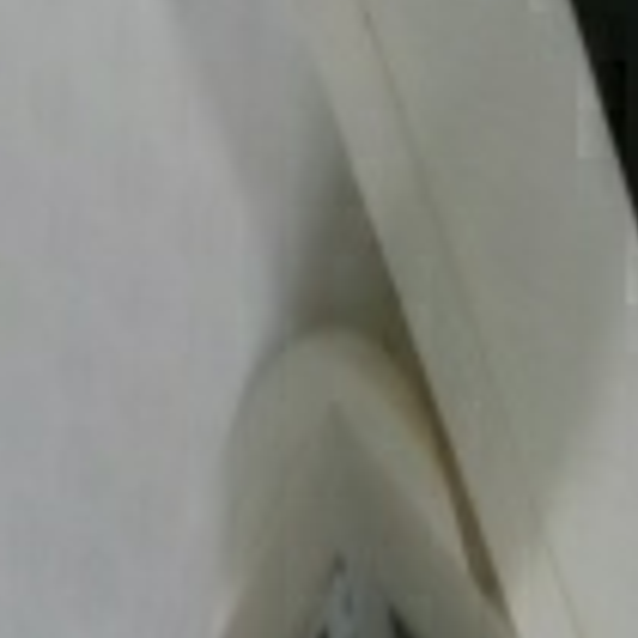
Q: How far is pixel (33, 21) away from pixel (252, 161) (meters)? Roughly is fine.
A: 0.03 m
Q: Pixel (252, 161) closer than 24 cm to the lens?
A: yes
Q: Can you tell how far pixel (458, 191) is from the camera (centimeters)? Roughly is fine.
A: 11 cm
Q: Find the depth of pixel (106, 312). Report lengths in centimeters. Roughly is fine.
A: 14 cm
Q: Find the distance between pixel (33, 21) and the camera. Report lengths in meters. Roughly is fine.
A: 0.13 m
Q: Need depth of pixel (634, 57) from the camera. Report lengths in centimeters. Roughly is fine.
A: 14 cm
